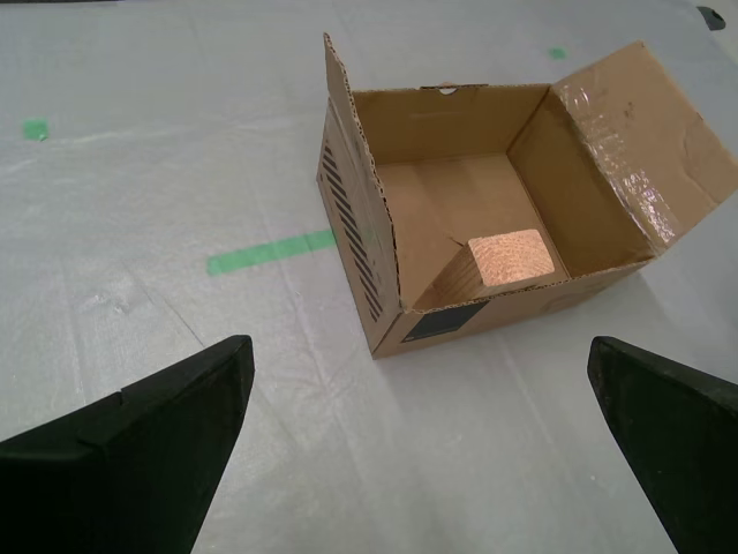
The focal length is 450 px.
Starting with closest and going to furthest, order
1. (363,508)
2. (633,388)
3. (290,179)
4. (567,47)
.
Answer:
(633,388) → (363,508) → (290,179) → (567,47)

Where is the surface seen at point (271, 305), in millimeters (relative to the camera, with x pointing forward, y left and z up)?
(330, 78, -18)

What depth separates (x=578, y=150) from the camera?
36.7 centimetres

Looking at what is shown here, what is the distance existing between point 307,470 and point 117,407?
0.24 m

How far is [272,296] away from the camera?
333 millimetres

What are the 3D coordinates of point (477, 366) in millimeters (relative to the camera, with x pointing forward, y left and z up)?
(345, -76, -65)

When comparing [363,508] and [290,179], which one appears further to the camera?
[290,179]

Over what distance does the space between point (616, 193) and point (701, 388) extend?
0.31 meters

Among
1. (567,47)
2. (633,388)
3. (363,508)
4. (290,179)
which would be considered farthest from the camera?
(567,47)

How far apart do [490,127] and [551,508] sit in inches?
12.32

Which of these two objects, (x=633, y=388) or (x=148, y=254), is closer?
(x=633, y=388)

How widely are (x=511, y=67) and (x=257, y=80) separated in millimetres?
284

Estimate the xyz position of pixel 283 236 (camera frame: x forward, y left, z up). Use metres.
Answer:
(0.357, 0.075, 0.036)

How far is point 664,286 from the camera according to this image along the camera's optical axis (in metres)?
0.42

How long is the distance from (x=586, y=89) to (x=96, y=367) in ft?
1.37

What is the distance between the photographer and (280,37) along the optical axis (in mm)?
452

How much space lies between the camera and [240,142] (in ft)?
1.27

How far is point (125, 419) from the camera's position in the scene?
6.4 centimetres

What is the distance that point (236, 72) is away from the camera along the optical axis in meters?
0.42

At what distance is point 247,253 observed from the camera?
343mm

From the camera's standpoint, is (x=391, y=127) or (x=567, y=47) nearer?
(x=391, y=127)

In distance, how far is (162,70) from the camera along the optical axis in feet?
1.32

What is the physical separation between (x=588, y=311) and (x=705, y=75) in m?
0.43
